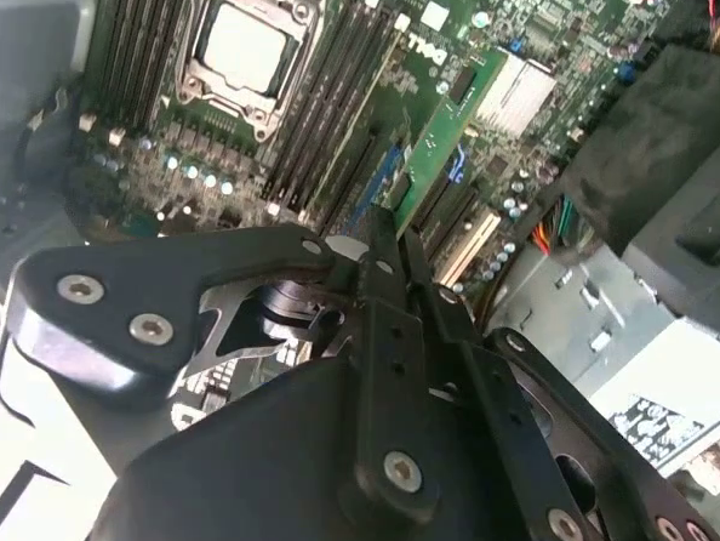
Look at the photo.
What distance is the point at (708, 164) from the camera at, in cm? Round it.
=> The camera is 21 cm from the point at (708, 164).
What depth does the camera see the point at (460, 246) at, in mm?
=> Looks like 360 mm.
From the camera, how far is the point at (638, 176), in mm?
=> About 242 mm.
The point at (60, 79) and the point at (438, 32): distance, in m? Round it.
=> Best guess: 0.24 m.
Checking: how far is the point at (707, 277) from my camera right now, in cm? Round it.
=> Maybe 21 cm.
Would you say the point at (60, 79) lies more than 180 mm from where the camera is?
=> Yes
